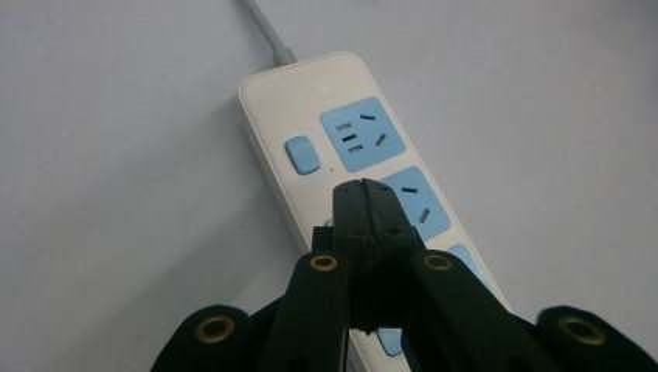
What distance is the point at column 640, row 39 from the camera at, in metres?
It's about 0.273 m away.

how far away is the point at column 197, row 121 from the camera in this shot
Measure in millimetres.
The point at column 197, row 121 sits about 183 mm away.

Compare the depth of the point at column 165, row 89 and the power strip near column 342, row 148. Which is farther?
The point at column 165, row 89, I'd say.

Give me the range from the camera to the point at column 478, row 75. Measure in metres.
Depth: 0.230 m.

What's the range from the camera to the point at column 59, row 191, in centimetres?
The depth is 15.9 cm.

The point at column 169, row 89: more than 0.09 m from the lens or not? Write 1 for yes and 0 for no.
1

